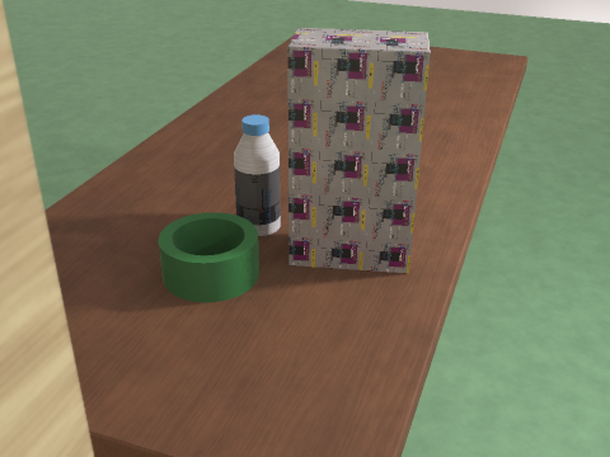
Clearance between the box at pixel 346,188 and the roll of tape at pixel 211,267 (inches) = 1.3
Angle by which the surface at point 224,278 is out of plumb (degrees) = 0
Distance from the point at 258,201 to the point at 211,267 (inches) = 5.4
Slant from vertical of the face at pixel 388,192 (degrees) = 0
